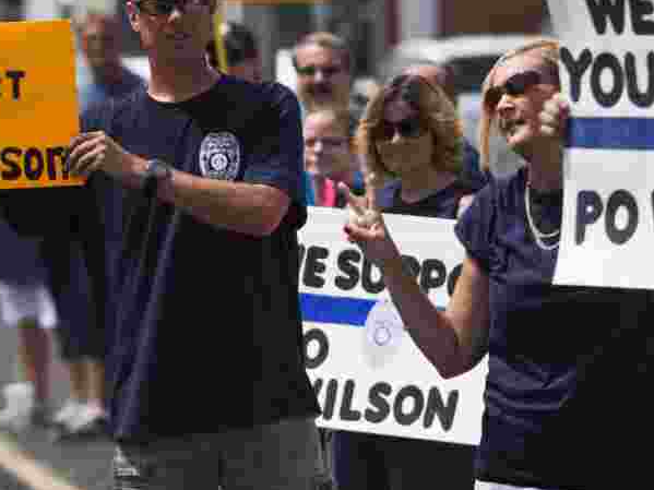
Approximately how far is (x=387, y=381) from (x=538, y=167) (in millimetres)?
3420

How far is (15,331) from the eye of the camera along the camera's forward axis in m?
36.6

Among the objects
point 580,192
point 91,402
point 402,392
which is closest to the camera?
point 580,192

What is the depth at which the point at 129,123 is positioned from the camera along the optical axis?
1181cm

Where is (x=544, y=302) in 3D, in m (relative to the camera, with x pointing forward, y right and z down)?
(11.45, 0.46, 0.12)

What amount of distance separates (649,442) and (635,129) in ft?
2.99

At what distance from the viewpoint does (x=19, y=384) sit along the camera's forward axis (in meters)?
26.7

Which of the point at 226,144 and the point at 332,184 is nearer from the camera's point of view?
the point at 226,144

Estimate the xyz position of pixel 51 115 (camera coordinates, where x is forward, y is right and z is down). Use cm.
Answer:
(1231, -63, -30)

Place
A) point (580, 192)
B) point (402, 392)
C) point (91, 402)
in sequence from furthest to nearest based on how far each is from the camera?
point (91, 402)
point (402, 392)
point (580, 192)

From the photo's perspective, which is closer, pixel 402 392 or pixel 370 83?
pixel 402 392

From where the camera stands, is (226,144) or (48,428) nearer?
(226,144)

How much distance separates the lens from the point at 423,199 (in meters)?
14.7

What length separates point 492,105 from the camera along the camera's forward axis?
12.0m

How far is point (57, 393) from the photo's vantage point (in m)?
29.2

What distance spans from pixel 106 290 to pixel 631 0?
1.86 m

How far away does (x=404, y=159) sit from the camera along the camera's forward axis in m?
14.4

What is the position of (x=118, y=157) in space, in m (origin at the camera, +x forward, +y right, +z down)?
(11.30, -0.44, -0.18)

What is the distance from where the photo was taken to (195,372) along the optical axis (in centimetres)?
1171

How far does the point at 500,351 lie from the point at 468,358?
31cm

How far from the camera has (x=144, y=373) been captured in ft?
38.3

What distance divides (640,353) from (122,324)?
3.77ft

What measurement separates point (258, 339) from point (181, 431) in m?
0.28
